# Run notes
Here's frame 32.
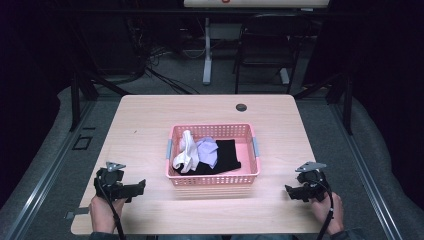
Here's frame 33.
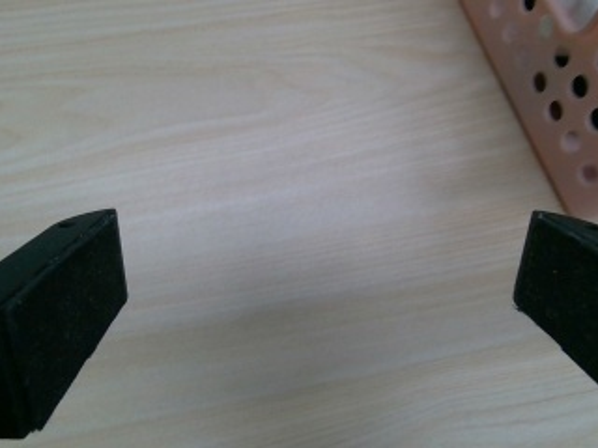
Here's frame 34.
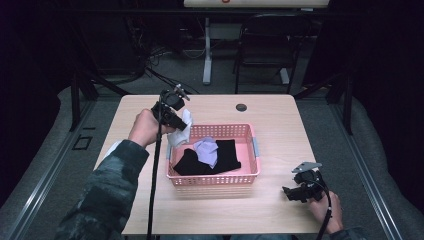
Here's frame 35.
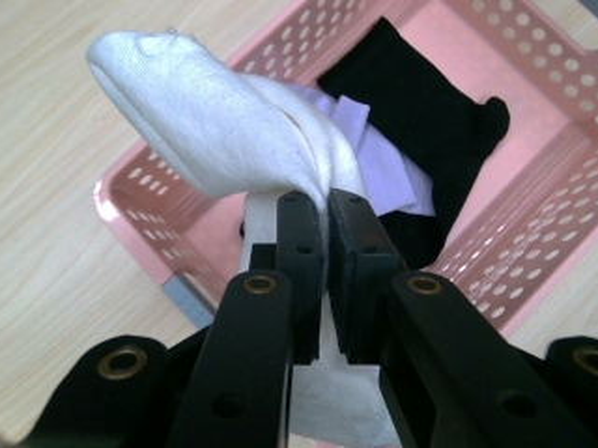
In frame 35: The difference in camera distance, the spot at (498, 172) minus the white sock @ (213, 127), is 183 millimetres.
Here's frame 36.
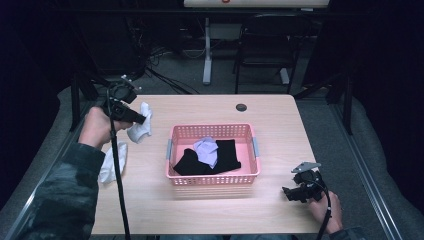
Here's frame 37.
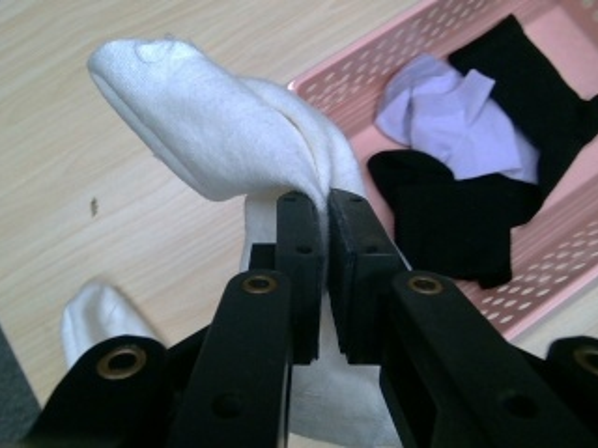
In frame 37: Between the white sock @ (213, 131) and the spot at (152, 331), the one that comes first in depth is the white sock @ (213, 131).
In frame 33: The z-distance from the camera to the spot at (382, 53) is 207 millimetres.
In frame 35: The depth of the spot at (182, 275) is 218 millimetres.
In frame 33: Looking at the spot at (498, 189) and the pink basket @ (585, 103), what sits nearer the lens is the pink basket @ (585, 103).
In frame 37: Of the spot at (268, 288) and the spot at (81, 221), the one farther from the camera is the spot at (81, 221).
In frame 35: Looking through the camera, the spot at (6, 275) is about 289 millimetres away.
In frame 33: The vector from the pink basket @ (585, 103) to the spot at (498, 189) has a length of 46 millimetres.
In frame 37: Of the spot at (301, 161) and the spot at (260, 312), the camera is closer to the spot at (260, 312).
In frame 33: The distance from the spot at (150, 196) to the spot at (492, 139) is 159 millimetres.
